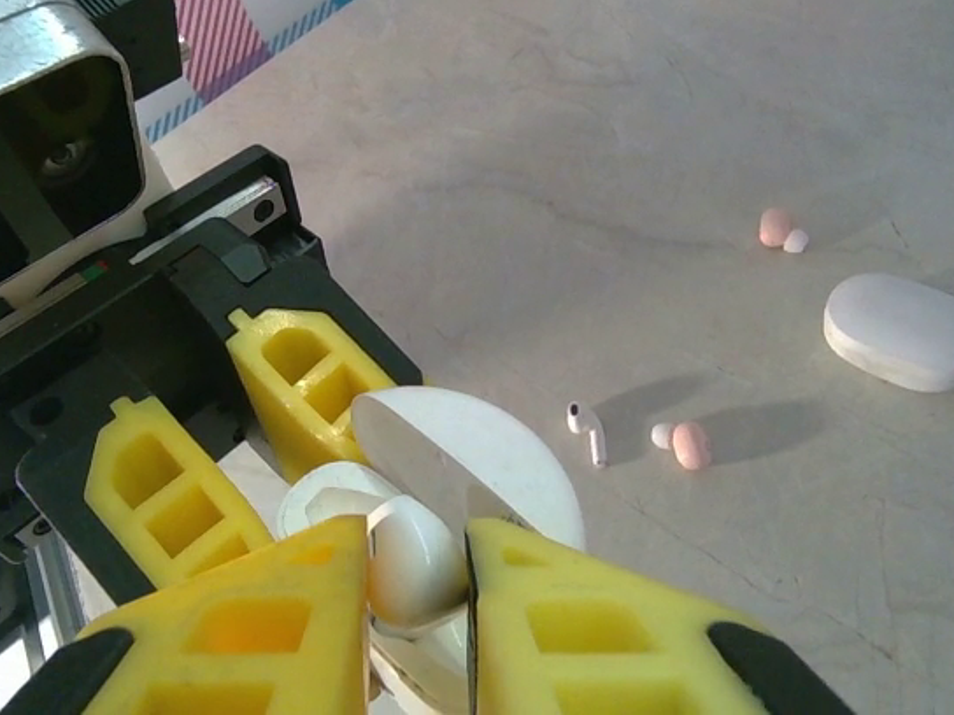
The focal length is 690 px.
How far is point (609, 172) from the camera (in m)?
0.427
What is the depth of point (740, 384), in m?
0.321
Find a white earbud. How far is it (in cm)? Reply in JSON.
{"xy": [418, 565], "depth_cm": 8.4}
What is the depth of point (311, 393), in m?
0.130
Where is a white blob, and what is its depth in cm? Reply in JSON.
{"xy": [795, 242], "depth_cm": 34.6}
